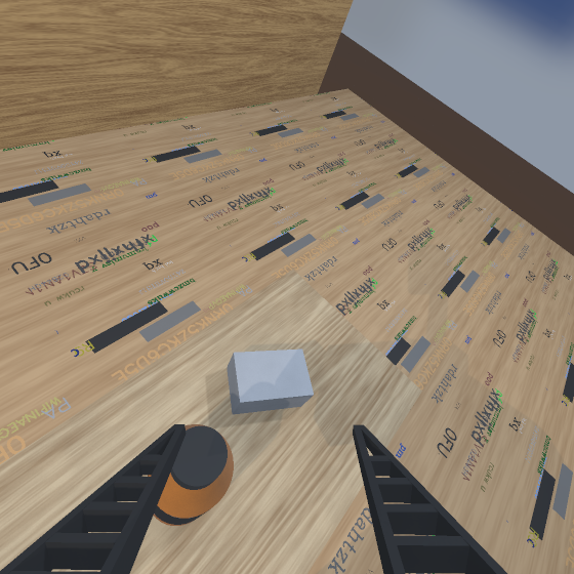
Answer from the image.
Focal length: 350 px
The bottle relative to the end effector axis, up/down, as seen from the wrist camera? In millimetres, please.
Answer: down 53 mm
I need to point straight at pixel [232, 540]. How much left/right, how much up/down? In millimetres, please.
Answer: left 35 mm, down 163 mm
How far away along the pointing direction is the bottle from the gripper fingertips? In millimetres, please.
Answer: 32 mm
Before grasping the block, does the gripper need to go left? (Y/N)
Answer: Y
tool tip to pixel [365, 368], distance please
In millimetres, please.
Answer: 275 mm
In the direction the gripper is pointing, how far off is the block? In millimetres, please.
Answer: 160 mm
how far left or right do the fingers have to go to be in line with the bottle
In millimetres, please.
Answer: left 41 mm
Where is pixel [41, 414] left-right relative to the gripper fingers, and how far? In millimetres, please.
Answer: left 185 mm
